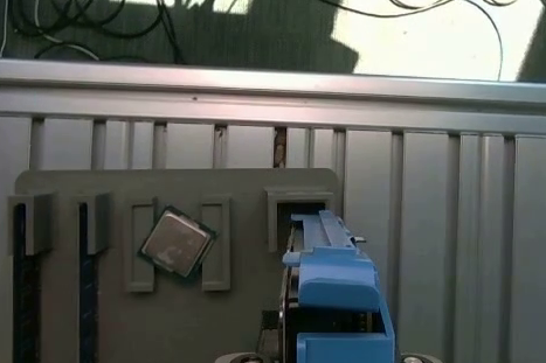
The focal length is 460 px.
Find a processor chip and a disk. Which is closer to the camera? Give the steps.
Processor chip: pixel (177, 241), depth: about 28.6 cm
Disk: pixel (337, 333), depth: about 11.1 cm
Comparison: 11.1 < 28.6
Answer: disk
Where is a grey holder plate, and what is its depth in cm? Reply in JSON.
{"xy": [239, 186], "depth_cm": 30.0}
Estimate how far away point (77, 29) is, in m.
1.137
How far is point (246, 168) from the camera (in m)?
0.303
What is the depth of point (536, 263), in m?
0.322
